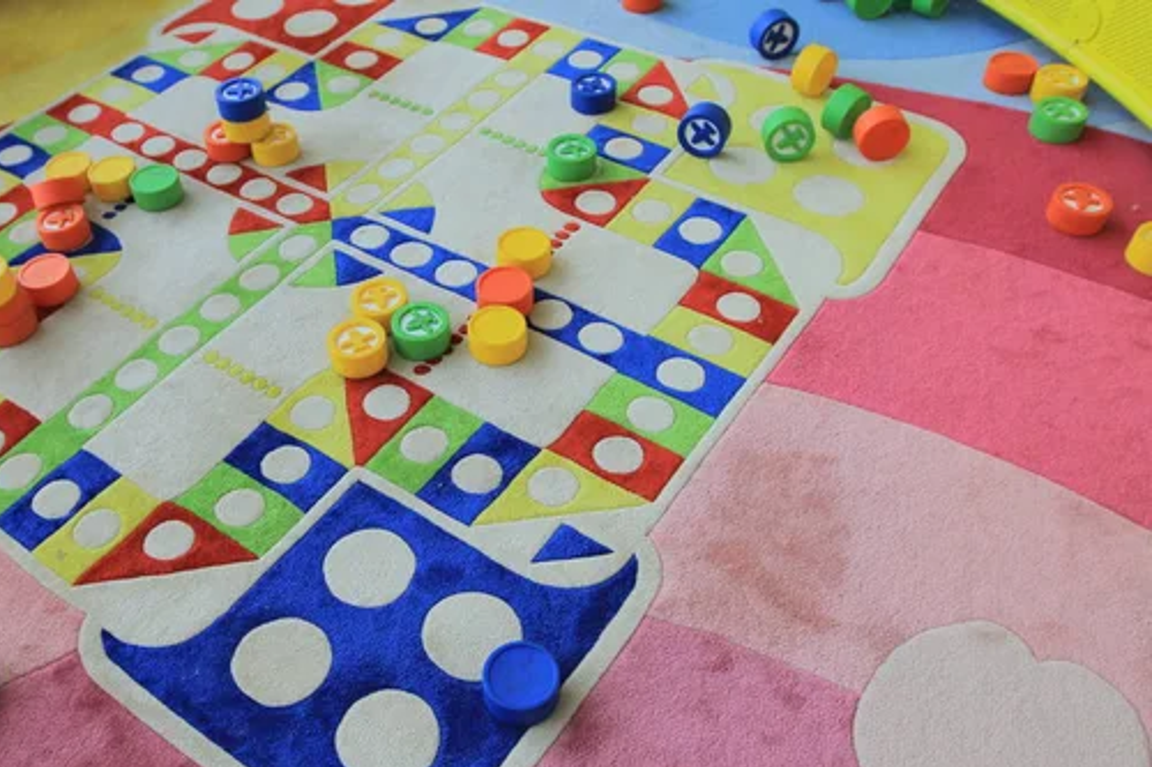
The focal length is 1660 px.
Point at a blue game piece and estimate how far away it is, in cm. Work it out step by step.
Pixel: (521, 682)
Edge pixels: (519, 641), (521, 724)
Size in the image = √((521 − 519)² + (724 − 641)²) = 83 px
Physical size ≈ 7.6 cm
Distance from the camera = focal length × physical size / size in the image = 1660 × 7.6 / 83 = 152.0 cm
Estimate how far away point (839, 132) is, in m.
2.071
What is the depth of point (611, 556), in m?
1.644
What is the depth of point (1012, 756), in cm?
149.2
